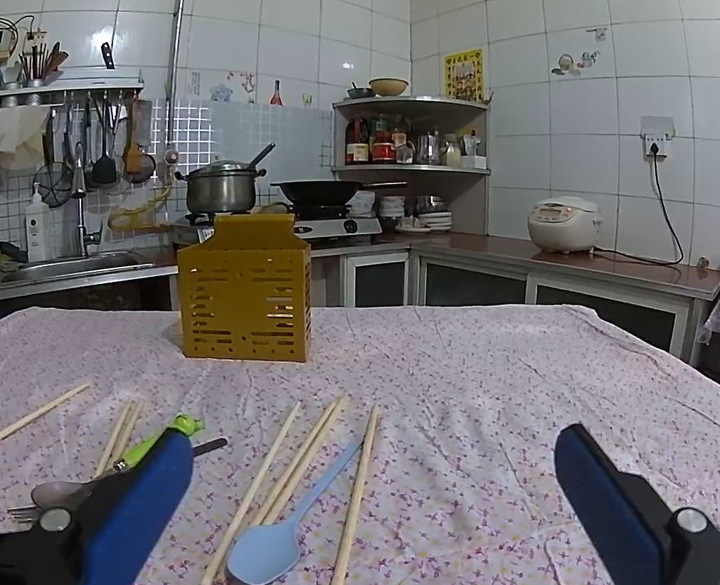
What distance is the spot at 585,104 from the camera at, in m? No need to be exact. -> 1.56 metres
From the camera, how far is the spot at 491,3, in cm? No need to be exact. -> 180 centimetres
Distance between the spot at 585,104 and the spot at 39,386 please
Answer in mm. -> 1982 millimetres
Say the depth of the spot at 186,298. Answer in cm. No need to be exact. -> 49 centimetres
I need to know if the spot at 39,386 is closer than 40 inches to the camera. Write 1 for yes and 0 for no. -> 1
